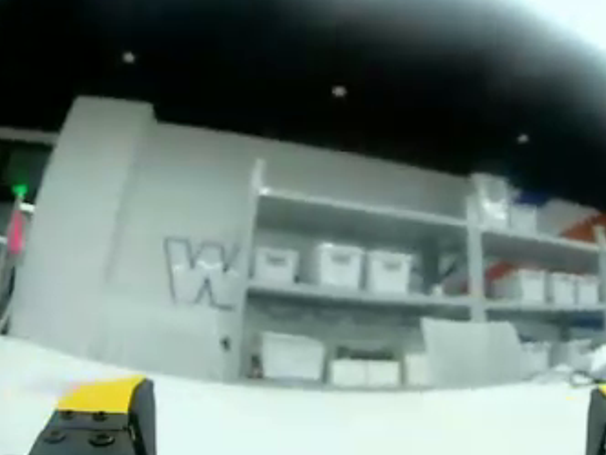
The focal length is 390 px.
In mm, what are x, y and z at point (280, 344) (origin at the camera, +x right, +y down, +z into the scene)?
(-153, 720, 2324)

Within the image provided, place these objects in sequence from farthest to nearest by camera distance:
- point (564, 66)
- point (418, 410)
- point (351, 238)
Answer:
point (351, 238) → point (564, 66) → point (418, 410)

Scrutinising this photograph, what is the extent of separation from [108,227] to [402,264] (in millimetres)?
2010

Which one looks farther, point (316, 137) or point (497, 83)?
point (316, 137)

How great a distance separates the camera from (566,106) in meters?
2.346

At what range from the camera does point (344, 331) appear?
2.803 metres

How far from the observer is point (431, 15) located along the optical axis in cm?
190.9

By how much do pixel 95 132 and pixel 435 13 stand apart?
8.422 feet

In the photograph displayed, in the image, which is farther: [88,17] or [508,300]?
[508,300]

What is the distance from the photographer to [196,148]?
10.003 ft

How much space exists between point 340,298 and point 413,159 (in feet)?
5.092

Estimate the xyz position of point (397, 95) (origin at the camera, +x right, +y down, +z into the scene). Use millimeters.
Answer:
(645, -927, 2556)

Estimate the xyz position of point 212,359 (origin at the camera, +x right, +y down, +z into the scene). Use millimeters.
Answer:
(-643, 902, 2529)

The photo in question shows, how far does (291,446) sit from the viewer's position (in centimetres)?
32.2

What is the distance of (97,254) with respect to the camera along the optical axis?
7.927 feet

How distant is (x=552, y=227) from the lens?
3.444m

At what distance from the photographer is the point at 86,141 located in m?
2.639

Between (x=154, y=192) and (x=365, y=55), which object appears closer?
(x=365, y=55)

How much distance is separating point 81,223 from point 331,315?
195.5 cm

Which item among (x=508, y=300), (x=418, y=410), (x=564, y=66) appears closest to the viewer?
(x=418, y=410)

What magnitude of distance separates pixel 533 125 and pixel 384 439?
3013 millimetres

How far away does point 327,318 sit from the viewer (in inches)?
110.70

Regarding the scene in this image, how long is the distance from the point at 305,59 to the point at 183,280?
1.745 meters
